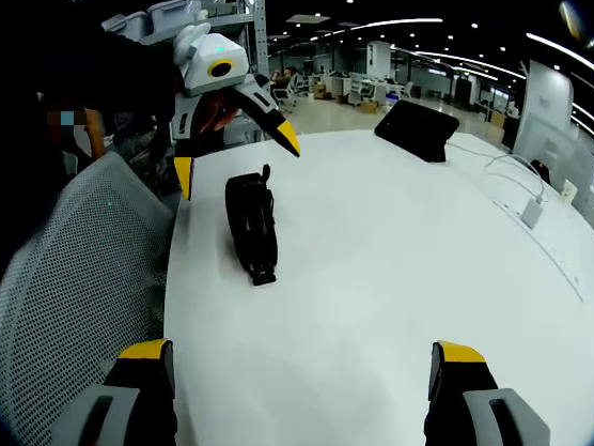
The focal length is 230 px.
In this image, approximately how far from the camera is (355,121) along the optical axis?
3.030 m

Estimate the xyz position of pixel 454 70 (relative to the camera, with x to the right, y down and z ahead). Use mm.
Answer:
(3847, -3856, 3610)

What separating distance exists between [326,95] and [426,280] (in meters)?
5.178

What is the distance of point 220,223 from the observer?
301 mm

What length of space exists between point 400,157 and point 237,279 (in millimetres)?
398

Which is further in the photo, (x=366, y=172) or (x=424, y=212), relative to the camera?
(x=366, y=172)

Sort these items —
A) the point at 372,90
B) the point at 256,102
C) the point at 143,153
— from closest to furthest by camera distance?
the point at 256,102 → the point at 143,153 → the point at 372,90

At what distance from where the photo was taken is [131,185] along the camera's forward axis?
0.286 m

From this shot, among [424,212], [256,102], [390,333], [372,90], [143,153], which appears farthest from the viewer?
[372,90]

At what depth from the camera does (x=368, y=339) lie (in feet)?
0.553

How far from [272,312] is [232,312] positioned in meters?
0.039

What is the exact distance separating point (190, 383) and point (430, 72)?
21.480ft

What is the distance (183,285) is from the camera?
0.221 m

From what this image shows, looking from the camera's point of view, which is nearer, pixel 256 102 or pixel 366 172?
pixel 256 102

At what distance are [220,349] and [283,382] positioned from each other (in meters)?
0.062

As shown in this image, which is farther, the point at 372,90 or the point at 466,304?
the point at 372,90

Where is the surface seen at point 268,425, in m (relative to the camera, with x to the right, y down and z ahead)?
(-0.022, 0.149, 0.117)

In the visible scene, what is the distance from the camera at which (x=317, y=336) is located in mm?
175

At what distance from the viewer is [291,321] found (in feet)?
0.616

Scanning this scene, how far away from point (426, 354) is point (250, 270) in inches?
7.57

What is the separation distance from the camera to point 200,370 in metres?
0.151

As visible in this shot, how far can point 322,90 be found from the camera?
446.2 cm

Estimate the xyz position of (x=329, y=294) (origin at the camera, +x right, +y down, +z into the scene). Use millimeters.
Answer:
(31, 68, 207)
